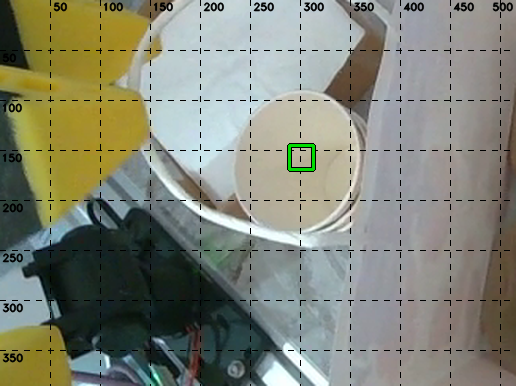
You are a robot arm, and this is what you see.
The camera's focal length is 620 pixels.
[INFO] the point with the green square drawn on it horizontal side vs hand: left
